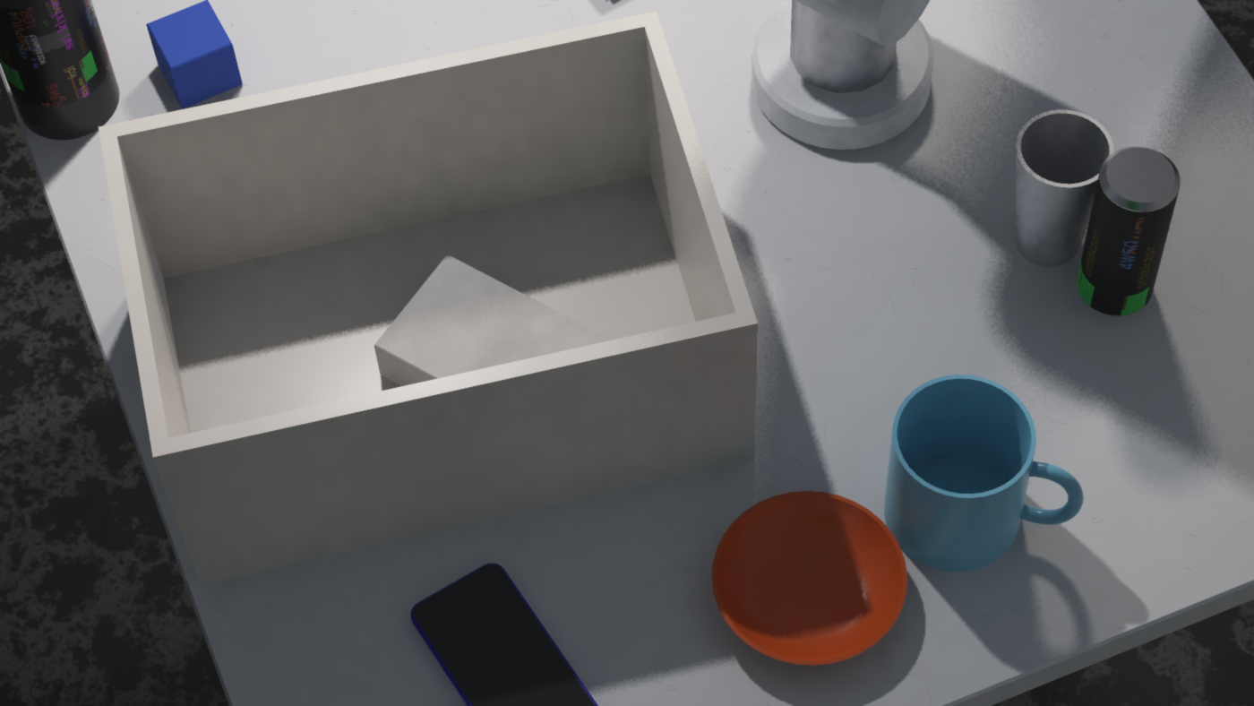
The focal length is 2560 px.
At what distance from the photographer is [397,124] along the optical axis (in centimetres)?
174.8

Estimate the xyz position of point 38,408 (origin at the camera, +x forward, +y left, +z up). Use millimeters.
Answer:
(2850, 654, -61)

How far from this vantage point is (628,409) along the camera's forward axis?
1643 mm

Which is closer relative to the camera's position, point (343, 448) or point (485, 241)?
point (343, 448)

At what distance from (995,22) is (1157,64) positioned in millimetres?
125

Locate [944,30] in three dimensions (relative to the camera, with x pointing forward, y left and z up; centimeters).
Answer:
(193.2, -23.9, 24.3)

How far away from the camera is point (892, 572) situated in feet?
5.475

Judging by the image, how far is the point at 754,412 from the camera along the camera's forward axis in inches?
66.34

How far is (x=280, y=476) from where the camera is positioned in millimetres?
1609

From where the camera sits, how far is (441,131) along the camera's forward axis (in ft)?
5.791

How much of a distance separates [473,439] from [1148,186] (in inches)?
18.65

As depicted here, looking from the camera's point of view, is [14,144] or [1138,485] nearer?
[1138,485]

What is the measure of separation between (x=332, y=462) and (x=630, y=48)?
1.172 ft

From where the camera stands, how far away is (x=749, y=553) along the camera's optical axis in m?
1.689

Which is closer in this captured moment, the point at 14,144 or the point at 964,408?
the point at 964,408

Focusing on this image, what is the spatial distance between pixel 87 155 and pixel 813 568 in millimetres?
630

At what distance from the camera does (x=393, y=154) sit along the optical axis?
1.774m
